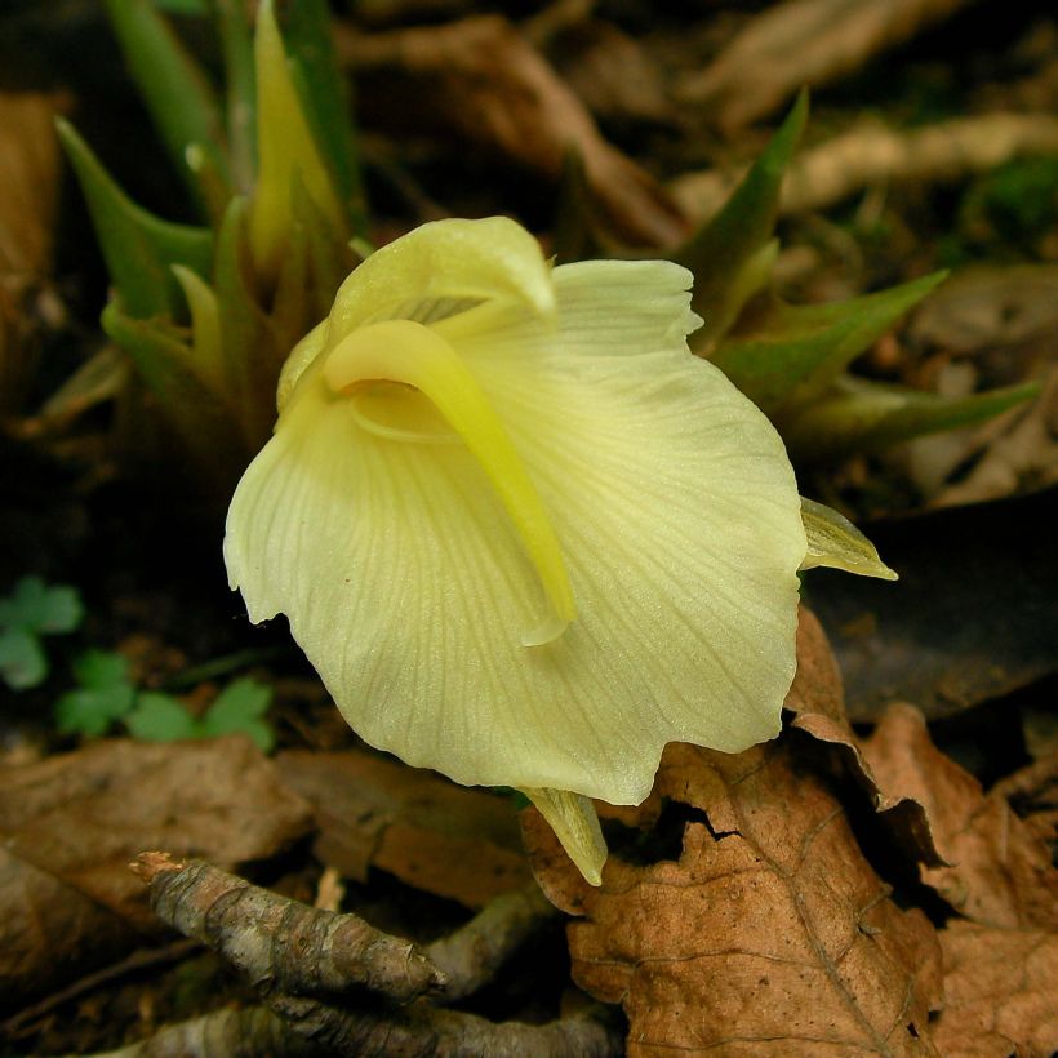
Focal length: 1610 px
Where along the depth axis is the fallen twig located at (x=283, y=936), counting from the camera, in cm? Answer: 14.2 centimeters
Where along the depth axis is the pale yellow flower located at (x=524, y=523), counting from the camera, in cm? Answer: 14.2 centimeters
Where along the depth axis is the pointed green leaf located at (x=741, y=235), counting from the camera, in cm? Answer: 19.5 centimeters
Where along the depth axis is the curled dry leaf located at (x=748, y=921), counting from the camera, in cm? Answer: 14.8 centimeters
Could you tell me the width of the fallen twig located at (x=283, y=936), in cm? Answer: 0.8 centimeters
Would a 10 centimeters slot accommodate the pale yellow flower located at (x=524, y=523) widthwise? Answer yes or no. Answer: yes
